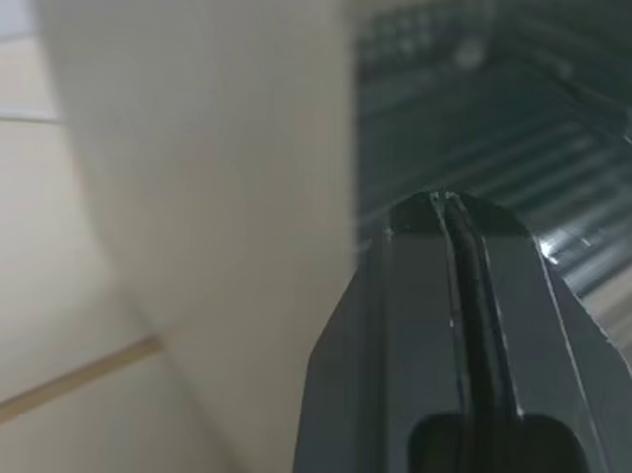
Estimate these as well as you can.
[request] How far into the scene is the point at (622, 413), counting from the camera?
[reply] It's about 59mm away.
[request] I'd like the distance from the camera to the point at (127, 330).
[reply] I'd say 280mm.
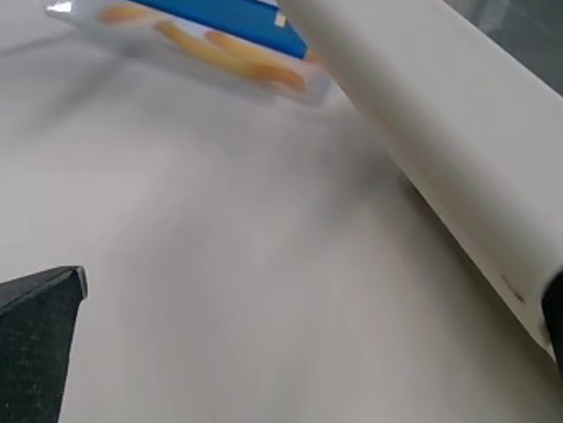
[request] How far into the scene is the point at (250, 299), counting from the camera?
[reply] It's about 233mm away.
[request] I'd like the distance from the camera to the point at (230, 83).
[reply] I'd say 376mm.
